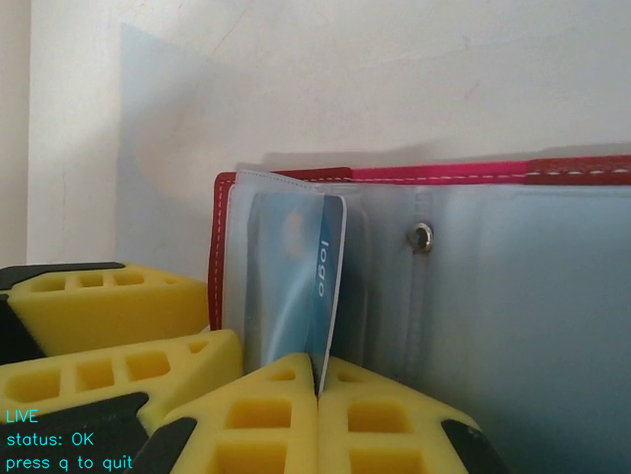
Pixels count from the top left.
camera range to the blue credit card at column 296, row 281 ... 10.7 cm
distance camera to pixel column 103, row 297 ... 12.5 cm
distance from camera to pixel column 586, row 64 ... 6.6 cm
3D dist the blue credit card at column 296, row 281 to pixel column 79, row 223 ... 26.9 cm
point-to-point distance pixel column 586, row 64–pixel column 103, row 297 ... 13.9 cm
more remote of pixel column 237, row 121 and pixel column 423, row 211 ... pixel column 237, row 121
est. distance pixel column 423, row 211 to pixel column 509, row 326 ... 2.9 cm
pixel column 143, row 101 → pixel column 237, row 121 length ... 9.7 cm
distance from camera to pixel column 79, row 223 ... 30.5 cm
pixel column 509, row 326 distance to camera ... 7.3 cm
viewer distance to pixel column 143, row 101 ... 20.9 cm
